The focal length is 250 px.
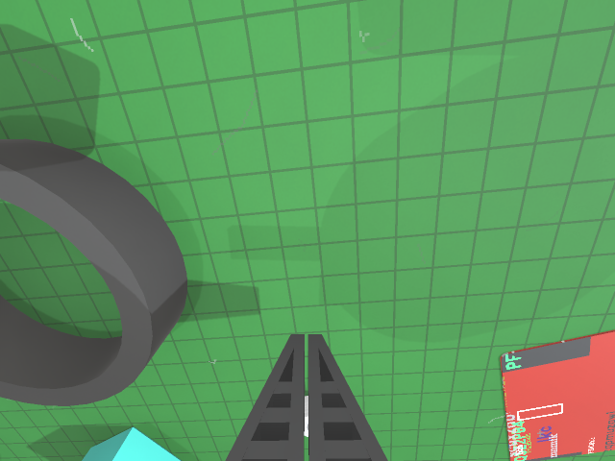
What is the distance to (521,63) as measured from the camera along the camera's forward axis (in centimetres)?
7.1

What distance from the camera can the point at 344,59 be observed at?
7.2 centimetres

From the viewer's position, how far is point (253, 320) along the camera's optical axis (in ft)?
0.356

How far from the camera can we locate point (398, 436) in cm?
13.5

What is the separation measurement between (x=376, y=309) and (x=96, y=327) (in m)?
0.123

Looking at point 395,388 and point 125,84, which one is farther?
point 395,388

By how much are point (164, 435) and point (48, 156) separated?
0.499 ft

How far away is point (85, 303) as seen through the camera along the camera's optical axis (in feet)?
0.354

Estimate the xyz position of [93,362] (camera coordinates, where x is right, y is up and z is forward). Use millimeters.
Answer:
(-86, -53, 102)

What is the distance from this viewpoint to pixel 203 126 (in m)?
0.080

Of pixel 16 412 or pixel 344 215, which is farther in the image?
pixel 16 412

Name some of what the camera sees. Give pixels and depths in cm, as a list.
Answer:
- card [560, 398]: 11.9 cm

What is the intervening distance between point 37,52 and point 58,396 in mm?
116

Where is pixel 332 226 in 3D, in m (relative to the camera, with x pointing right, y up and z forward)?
(0.009, 0.002, 0.091)

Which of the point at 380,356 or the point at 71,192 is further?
the point at 380,356

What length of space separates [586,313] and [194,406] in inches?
7.20

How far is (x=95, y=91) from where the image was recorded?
0.077 m

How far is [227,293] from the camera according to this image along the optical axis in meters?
0.104
